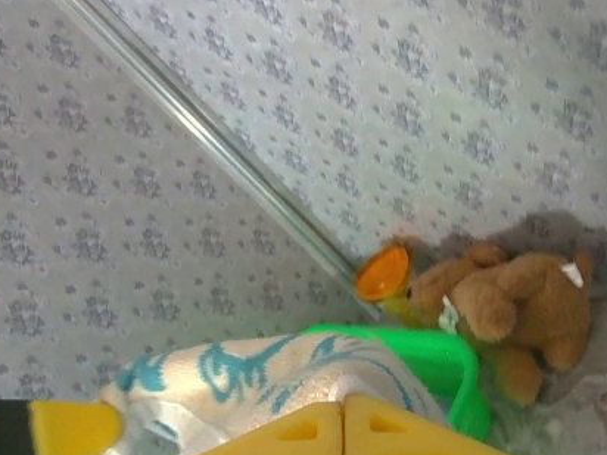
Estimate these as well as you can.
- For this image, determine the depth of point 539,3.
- 469 mm
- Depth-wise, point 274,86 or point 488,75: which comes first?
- point 488,75
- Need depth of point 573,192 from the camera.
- 608 mm
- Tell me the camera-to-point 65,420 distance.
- 263 mm
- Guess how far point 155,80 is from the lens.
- 819 mm
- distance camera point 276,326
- 908 mm
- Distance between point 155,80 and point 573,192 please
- 571 mm
